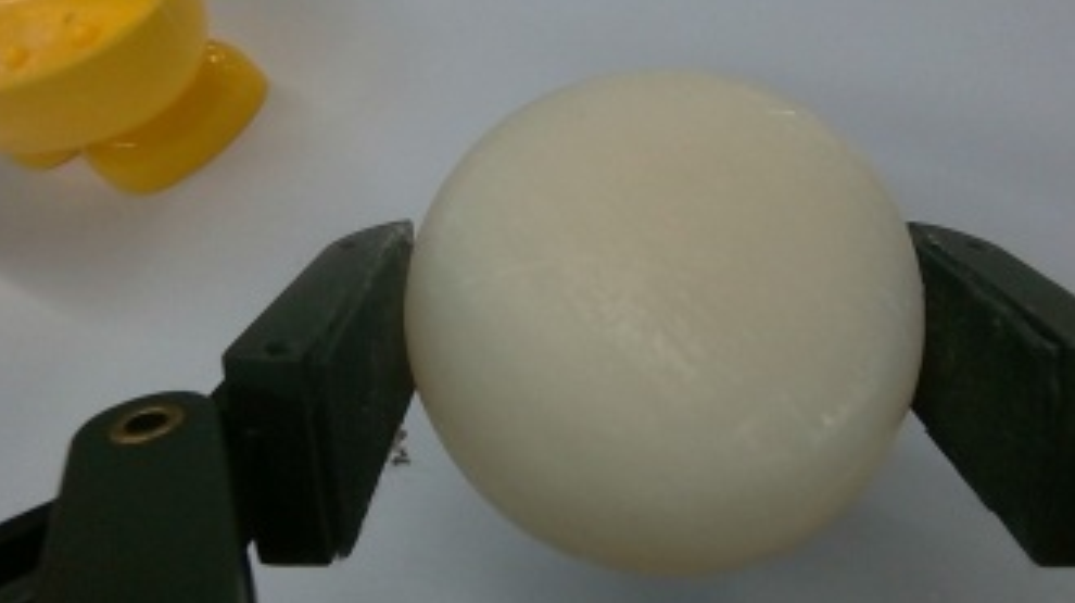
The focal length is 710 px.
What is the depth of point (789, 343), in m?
0.08
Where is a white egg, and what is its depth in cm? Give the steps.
Location: (662, 281)
Edge pixels: (408, 322), (920, 322)
Size in pixels = 920 - 408 = 512 px
True size ≈ 6.1 cm
Distance from the camera = focal length · true size / size in pixels = 710 · 6.1 / 512 = 8.5 cm
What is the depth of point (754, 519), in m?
0.07
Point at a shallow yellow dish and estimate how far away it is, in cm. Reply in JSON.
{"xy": [50, 83], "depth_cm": 14.3}
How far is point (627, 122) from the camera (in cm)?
8.9
